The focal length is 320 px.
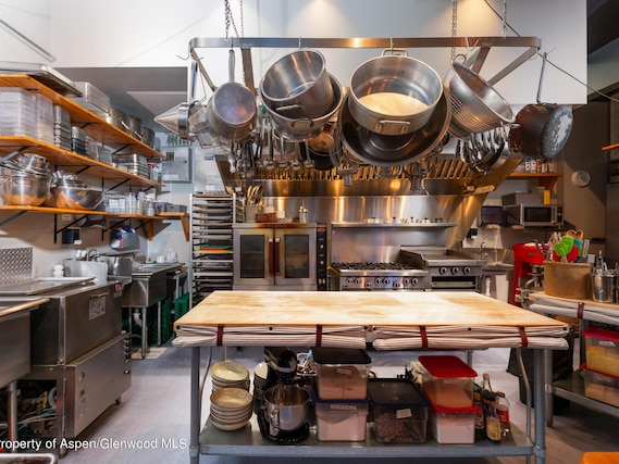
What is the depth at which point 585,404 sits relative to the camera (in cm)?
211

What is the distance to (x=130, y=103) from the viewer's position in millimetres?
3960

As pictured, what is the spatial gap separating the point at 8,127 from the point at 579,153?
6.44 m

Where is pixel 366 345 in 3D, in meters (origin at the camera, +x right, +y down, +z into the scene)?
(0.26, 0.52, 1.48)

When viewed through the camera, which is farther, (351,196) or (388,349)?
(351,196)

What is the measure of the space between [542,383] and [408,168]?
1438 millimetres

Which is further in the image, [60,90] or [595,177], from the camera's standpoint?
[595,177]

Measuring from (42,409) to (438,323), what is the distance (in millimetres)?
2428

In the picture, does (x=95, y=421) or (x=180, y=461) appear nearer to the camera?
(x=180, y=461)

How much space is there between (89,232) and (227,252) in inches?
59.8

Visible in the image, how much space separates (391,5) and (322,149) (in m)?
2.15

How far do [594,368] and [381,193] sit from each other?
9.95 ft

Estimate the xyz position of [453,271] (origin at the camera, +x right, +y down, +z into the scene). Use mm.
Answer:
(1723, 471, 3898)

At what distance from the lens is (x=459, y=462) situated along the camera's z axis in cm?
197

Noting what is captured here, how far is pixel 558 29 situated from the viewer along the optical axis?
10.7 ft

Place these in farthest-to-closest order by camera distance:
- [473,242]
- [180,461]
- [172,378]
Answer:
[473,242]
[172,378]
[180,461]

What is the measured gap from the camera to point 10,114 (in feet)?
6.67

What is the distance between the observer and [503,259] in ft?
16.0

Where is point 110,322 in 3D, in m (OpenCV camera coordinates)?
(-1.54, 0.70, 2.39)

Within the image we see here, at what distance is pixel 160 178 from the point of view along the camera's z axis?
459cm

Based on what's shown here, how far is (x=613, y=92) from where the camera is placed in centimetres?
436

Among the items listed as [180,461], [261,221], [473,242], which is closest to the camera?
[180,461]

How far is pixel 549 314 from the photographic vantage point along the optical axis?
7.09 feet
